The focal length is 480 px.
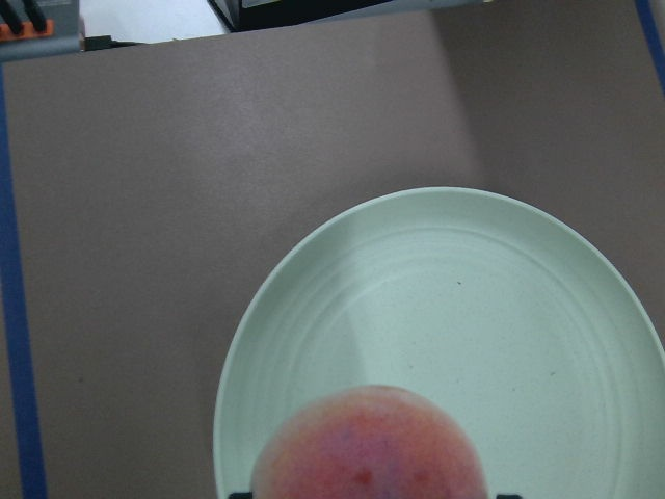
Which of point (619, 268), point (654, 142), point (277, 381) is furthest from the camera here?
point (654, 142)

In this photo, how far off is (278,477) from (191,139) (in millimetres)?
174

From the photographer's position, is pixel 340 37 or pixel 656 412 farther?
pixel 340 37

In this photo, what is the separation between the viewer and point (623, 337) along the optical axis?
25.3 centimetres

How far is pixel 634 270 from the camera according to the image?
11.29 inches

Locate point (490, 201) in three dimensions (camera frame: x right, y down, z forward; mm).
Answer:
(84, -25, 253)

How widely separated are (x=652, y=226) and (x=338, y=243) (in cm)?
20.2

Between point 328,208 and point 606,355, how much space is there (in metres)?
0.168

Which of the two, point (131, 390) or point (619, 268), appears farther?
point (619, 268)

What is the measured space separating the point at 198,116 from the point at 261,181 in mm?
50

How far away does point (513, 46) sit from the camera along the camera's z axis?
0.306 meters

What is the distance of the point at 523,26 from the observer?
12.22 inches

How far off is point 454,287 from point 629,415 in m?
0.111

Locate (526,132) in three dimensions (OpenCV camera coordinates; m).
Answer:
(0.119, -0.071, 0.294)

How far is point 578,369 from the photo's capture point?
10.15 inches

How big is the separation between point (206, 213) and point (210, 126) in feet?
0.163

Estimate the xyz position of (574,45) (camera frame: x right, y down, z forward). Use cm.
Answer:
(15.8, -13.3, 31.4)

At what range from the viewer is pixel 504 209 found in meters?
0.256

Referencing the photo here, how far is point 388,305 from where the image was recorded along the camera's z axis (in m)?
0.252

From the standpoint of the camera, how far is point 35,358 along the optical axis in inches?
8.87

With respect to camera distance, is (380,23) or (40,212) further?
(380,23)

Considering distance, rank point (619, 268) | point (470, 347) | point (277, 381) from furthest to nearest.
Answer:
point (619, 268)
point (470, 347)
point (277, 381)

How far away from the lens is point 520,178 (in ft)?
0.940
